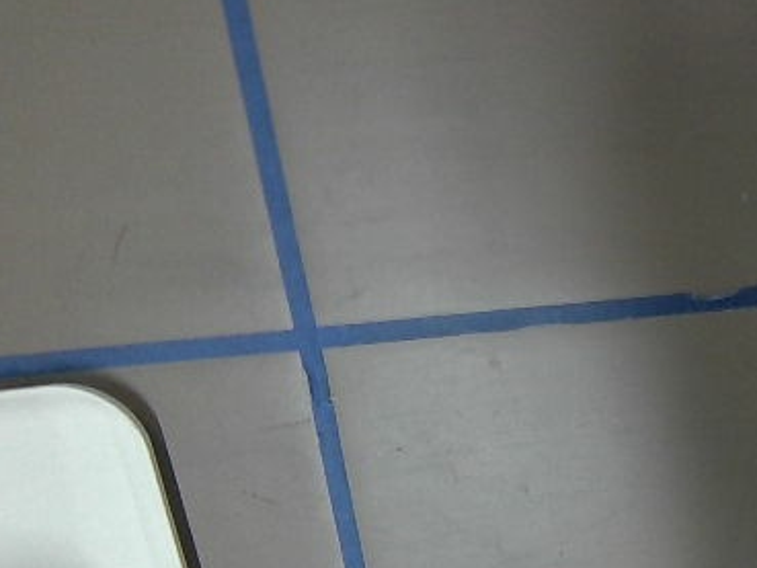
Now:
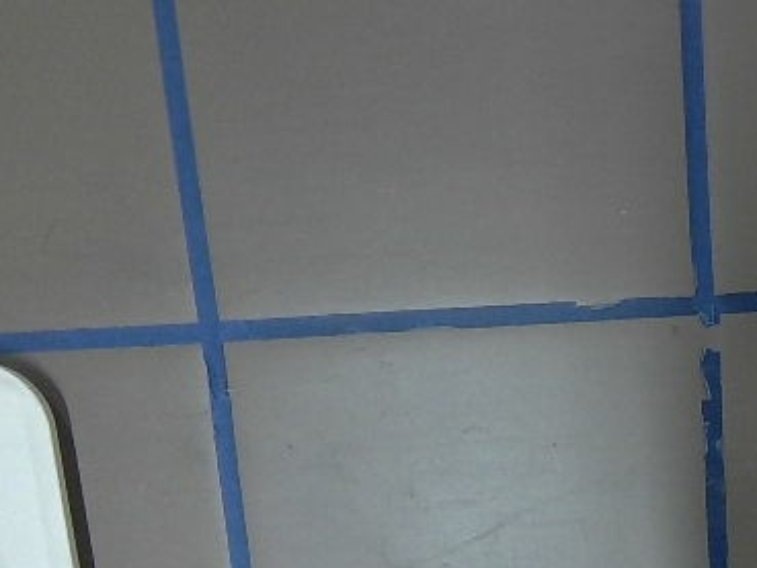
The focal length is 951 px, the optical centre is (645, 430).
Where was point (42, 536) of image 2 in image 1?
[145, 550]
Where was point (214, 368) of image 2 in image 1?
[314, 374]
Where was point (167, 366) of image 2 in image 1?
[263, 374]
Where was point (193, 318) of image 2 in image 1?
[289, 326]
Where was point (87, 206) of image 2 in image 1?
[160, 210]
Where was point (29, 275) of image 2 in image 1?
[103, 287]
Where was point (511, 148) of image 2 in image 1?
[625, 134]
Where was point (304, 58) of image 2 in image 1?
[395, 39]
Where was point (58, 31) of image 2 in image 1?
[108, 13]
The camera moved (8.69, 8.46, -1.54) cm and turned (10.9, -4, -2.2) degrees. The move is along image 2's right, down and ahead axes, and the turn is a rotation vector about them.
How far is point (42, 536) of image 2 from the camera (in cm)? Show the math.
Match in image 1: (145, 550)
Lens distortion: small
Corrected for the turn = (145, 550) rotated by (-10.9, 4, 2.2) degrees = (201, 715)
Parallax in y = 715 - 536 = 179 px
Pixels from centre = 715 - 430 = 285 px
Depth = (focal length × move down - pixels from centre × move ahead) / parallax = (951 × 8.46 - 285 × (-1.54)) / 179 = (8045.46 - (-438.9)) / 179 = 8484.36 / 179 = 47.4 cm
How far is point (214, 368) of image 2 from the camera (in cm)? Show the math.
Match in image 1: (314, 374)
Lens distortion: small
Corrected for the turn = (314, 374) rotated by (-10.9, 4, 2.2) degrees = (384, 544)
Parallax in y = 544 - 368 = 176 px
Pixels from centre = 544 - 430 = 114 px
Depth = (focal length × move down - pixels from centre × move ahead) / parallax = (951 × 8.46 - 114 × (-1.54)) / 176 = (8045.46 - (-175.56)) / 176 = 8221.02 / 176 = 46.7 cm
